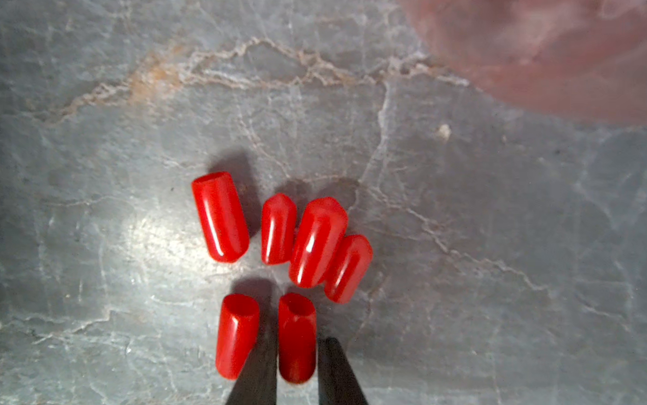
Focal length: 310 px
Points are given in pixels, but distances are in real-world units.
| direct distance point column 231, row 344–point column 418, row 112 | 79 millimeters |
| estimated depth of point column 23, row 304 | 100 millimeters |
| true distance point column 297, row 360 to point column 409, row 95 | 74 millimeters |
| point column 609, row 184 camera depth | 88 millimeters |
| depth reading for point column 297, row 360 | 92 millimeters |
